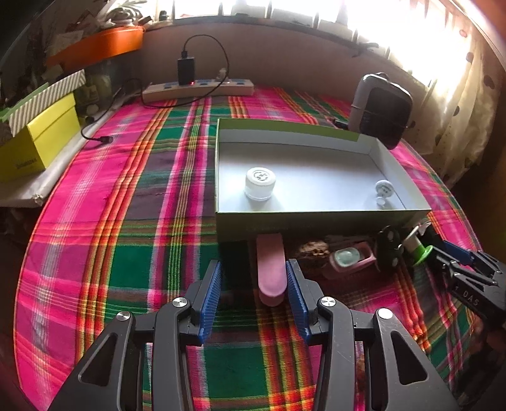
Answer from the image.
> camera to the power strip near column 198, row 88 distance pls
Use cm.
34.7 centimetres
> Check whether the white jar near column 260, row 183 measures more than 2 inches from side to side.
no
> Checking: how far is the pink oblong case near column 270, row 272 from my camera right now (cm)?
11.9 centimetres
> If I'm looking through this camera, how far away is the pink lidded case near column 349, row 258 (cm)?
12.6 centimetres
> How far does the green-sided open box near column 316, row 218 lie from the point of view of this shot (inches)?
5.3 inches
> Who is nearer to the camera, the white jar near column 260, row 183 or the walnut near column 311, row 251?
the walnut
